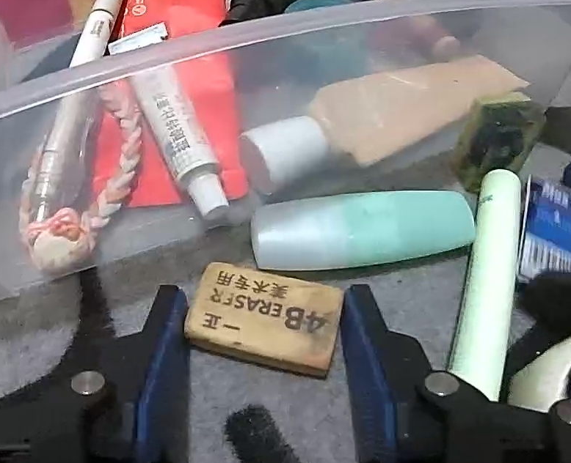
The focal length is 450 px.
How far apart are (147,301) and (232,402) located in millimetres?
40

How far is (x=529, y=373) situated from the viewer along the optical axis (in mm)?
107

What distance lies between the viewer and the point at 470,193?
0.160m

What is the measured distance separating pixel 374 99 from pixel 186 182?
0.057 meters

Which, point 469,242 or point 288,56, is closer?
point 288,56

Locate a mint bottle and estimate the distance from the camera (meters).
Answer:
(362, 228), 0.133 meters

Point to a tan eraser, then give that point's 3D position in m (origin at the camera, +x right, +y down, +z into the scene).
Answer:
(263, 318), at (-0.006, 0.023, 0.119)

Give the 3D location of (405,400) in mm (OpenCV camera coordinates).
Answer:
(22, 32, 78)

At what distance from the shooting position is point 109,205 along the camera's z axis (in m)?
0.111

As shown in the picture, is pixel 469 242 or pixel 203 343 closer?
pixel 203 343

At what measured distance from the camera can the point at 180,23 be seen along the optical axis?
0.169 meters

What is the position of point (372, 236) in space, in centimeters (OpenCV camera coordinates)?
(2.6, 0.2, 13.2)

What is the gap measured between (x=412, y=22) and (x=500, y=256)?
0.247 feet

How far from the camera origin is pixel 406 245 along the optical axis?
0.134 metres

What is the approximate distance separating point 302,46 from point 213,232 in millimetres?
71

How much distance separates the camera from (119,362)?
0.288ft

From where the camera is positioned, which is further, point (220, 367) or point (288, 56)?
point (220, 367)

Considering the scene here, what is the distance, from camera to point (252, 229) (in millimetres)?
132

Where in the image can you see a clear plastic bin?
[194,78]

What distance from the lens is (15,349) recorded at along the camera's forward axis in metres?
0.116
